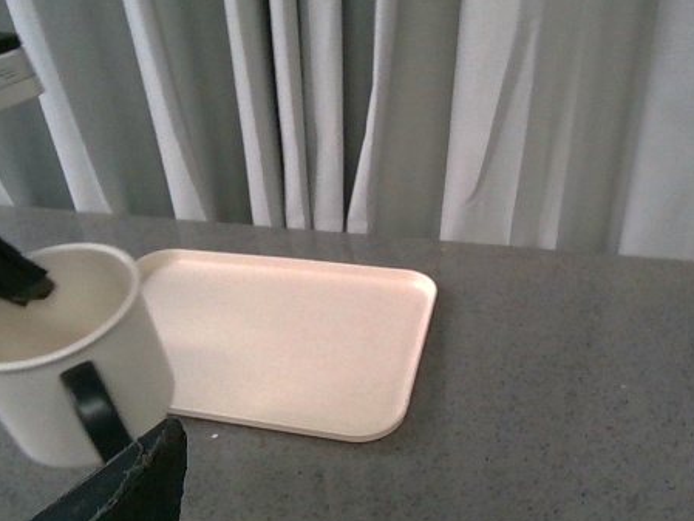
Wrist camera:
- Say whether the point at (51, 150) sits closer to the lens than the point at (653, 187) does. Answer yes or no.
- No
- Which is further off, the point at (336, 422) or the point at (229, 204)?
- The point at (229, 204)
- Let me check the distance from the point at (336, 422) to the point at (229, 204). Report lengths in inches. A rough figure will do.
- 16 inches
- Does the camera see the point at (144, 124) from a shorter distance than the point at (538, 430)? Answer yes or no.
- No
